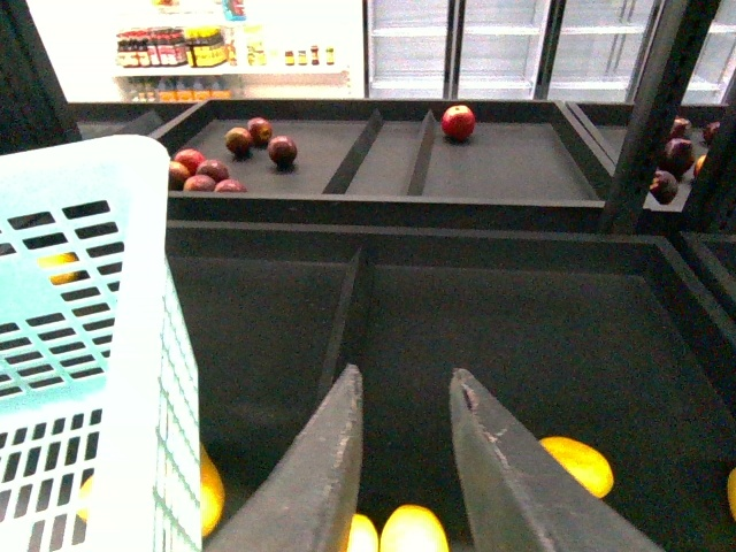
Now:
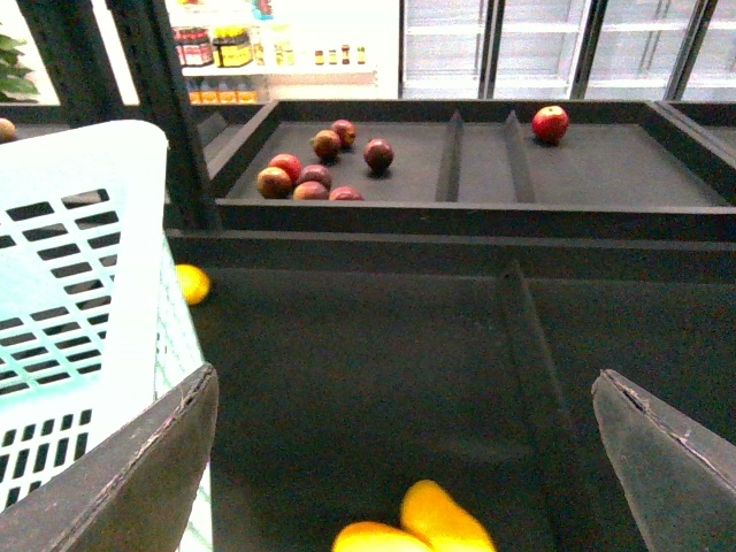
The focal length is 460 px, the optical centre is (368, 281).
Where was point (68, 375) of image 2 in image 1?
[61, 379]
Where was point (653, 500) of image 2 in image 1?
on the gripper
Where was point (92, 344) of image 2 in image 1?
[86, 349]
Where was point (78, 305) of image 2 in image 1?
[74, 311]
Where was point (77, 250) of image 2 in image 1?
[76, 258]
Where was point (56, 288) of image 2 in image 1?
[53, 294]
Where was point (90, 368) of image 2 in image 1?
[84, 373]
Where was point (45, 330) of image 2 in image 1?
[40, 335]
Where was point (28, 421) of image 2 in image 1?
[24, 426]
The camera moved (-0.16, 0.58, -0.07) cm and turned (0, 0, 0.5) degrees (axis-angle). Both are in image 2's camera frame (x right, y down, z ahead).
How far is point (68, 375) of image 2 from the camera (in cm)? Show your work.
In image 1: (61, 379)
Lens distortion: small
Corrected for the turn = (61, 379) rotated by (0, 0, -0.5) degrees = (62, 382)
Shift in y = 382 - 375 = 7 px, too small to triangulate
Depth by eye ≈ 36.6 cm
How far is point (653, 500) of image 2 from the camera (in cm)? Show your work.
In image 1: it moves with the camera, so can't triangulate
Depth by eye ≈ 8.2 cm
